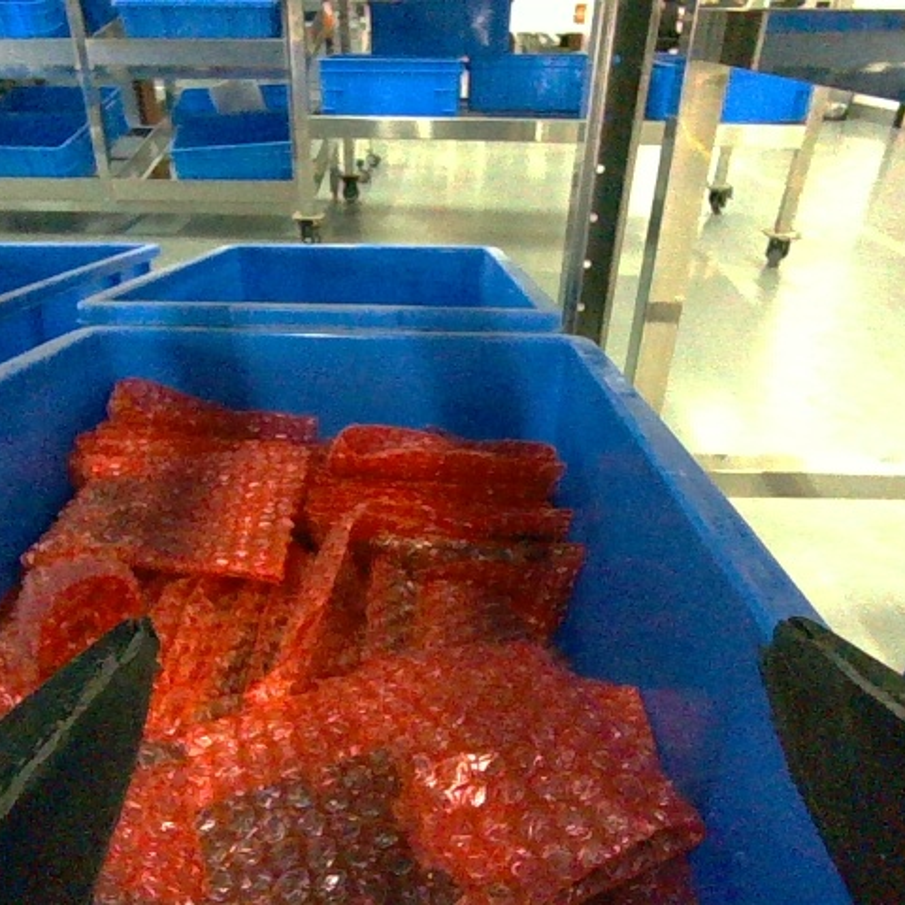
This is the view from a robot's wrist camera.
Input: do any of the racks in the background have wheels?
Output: Yes, they're on casters
Input: How far does the hand need to go straight ahead to be even with the red wrap at <317, 625>? Tell me briefly.
Output: It's 16.9 centimetres.
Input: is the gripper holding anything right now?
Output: No, nothing between the fingers
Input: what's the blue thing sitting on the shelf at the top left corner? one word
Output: Bin
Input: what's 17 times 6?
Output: It's 102
Input: The red wrap at <317, 625>, left or right of the fingertips, and how much? Tell me briefly.
Output: 4.0 centimetres left, approximately.
